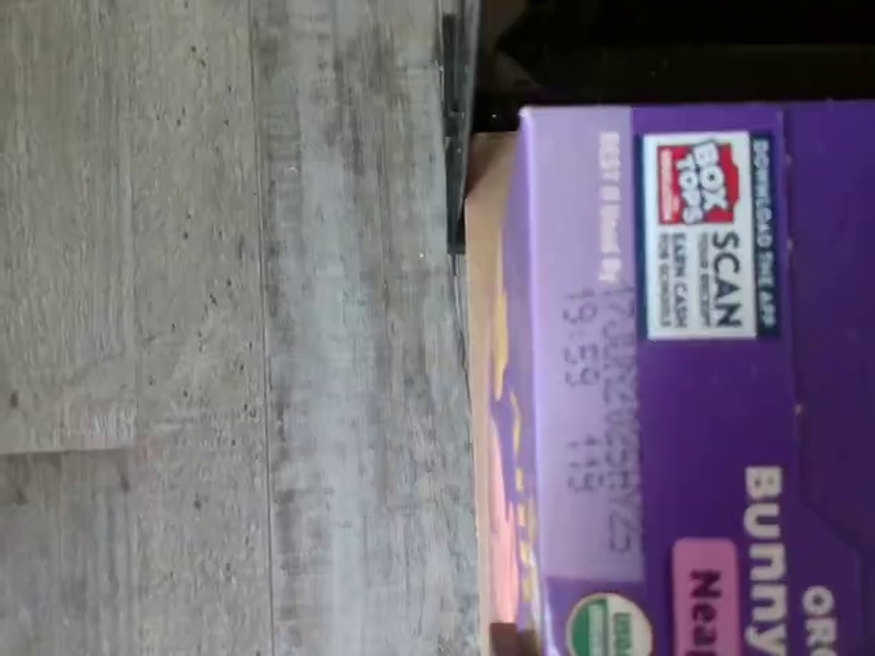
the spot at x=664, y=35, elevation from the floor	14.2 cm
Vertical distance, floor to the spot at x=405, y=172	0.0 cm
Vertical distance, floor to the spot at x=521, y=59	13.1 cm
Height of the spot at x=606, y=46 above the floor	13.9 cm
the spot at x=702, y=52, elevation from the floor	13.9 cm
